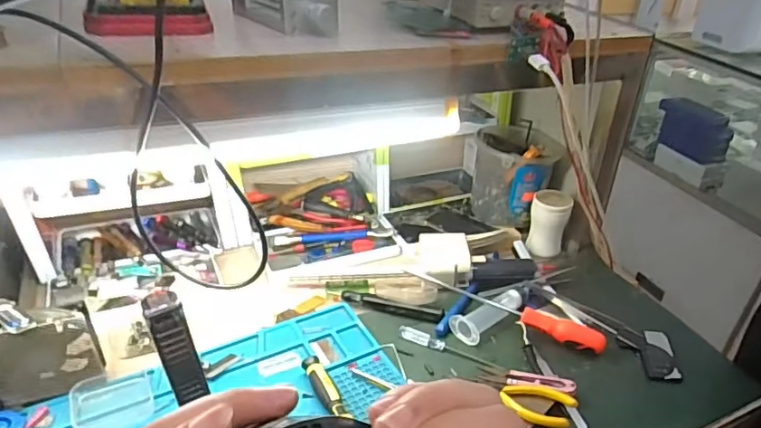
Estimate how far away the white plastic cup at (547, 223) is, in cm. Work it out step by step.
Opposite edges: (557, 189), (537, 257)
Actual size across the view: about 10.0 cm
Size in pixels = sqrt((557 - 537)^2 + (257 - 189)^2) = 71 px
Focal length: about 540 px
Distance from the camera = focal length * actual size / size in pixels = 540 * 10.0 / 71 = 76.1 cm
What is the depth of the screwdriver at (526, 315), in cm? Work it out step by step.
Opposite edges: (447, 323), (603, 333)
Actual size across the view: about 18.5 cm
Size in pixels = sqrt((603 - 447)^2 + (333 - 323)^2) = 156 px
Distance from the camera = focal length * actual size / size in pixels = 540 * 18.5 / 156 = 64.0 cm
